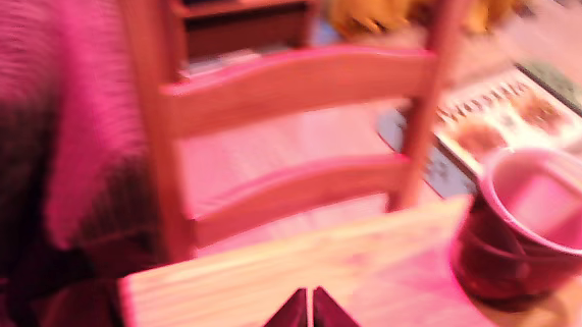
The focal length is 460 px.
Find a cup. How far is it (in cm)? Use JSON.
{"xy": [550, 221], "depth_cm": 29.8}
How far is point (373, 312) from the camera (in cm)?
29.1
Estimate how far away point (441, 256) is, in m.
0.324
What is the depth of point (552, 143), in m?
1.532
